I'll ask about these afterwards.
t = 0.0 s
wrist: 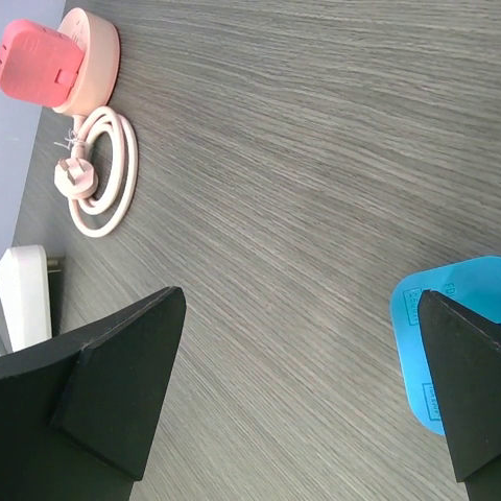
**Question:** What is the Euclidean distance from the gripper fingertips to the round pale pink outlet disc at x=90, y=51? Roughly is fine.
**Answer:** About 34cm.

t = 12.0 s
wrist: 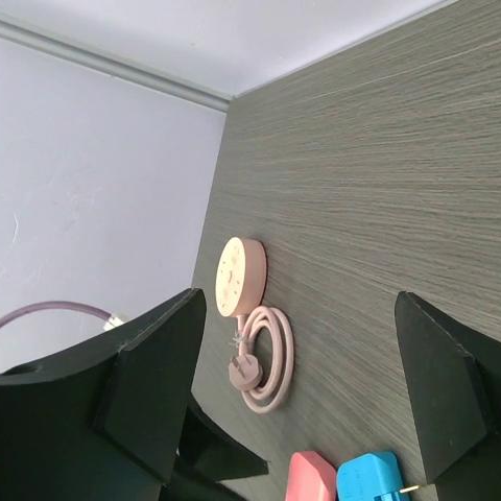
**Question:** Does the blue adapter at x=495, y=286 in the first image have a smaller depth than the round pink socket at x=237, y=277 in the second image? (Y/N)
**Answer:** Y.

